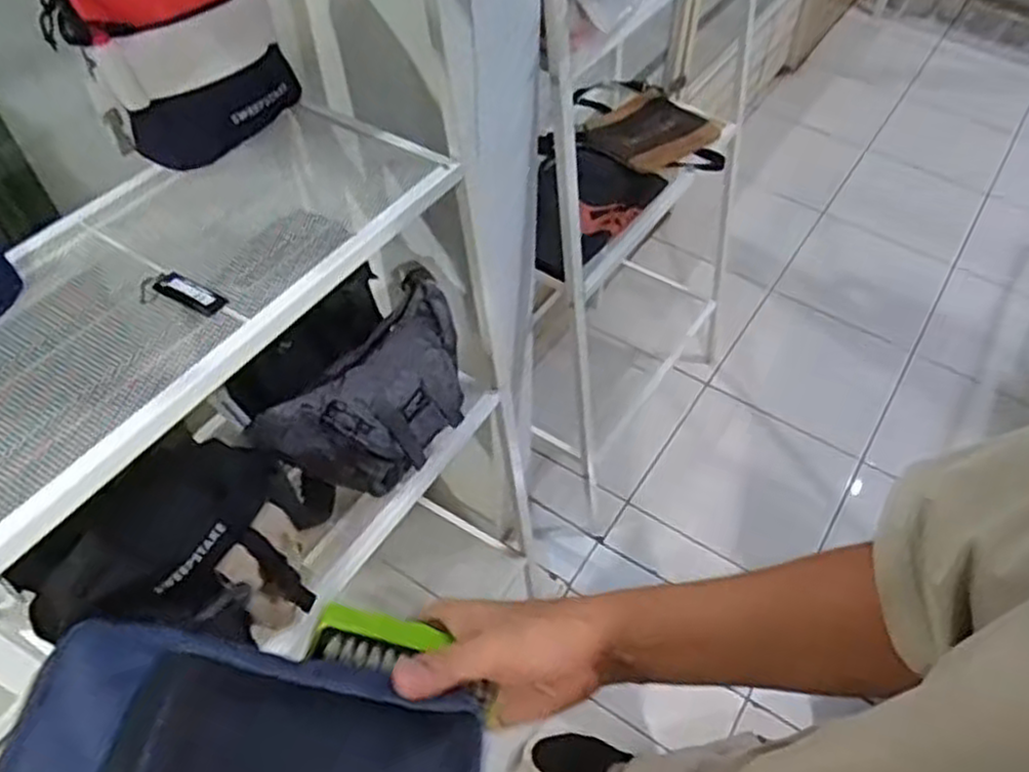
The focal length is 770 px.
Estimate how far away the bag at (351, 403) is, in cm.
92.9
